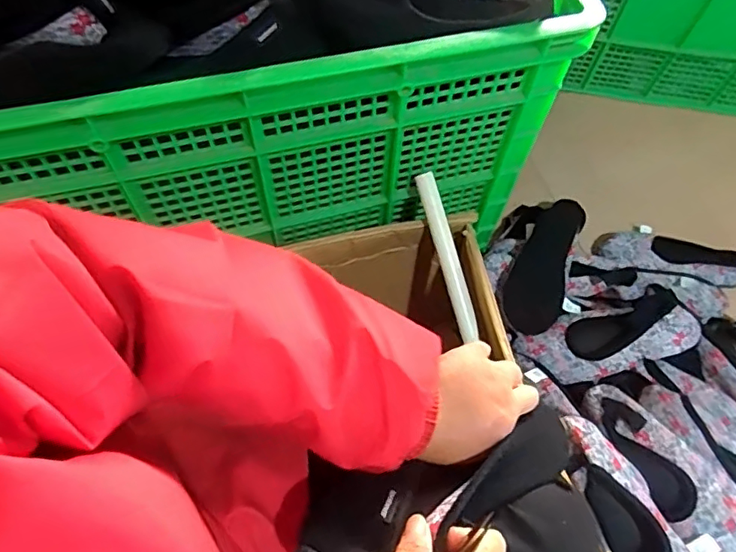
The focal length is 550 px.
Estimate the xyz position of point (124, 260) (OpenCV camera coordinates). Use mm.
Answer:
(-141, -9, 314)

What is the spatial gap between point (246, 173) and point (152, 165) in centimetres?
9.9

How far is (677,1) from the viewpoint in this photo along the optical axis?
1047 mm

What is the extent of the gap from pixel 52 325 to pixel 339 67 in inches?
14.04

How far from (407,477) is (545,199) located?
0.844 m

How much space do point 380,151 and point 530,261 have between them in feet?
1.181

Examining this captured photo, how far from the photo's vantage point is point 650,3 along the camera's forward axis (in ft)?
3.454

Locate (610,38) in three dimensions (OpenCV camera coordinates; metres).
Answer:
(0.496, -0.486, 1.126)

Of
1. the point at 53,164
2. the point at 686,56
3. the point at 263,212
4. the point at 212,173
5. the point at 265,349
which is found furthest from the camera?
the point at 686,56

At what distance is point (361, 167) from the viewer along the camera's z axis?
0.666m

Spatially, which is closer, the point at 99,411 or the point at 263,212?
the point at 99,411

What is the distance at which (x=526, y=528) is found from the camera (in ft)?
1.286

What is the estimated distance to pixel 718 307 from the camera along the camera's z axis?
92.1 cm

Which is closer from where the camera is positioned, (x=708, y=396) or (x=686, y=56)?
(x=708, y=396)

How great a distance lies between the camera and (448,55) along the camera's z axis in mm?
544

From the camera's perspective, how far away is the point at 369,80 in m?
0.535

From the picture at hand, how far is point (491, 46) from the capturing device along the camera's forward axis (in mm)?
551

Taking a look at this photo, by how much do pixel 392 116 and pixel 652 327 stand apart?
1.603ft

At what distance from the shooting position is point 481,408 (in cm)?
41.4

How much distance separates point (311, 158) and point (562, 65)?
29.5 centimetres

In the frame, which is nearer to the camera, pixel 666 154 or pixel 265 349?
pixel 265 349

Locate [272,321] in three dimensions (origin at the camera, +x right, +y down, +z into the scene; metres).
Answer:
(-0.062, 0.030, 0.355)

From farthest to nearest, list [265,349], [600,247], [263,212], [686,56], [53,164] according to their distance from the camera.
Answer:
1. [686,56]
2. [600,247]
3. [263,212]
4. [53,164]
5. [265,349]
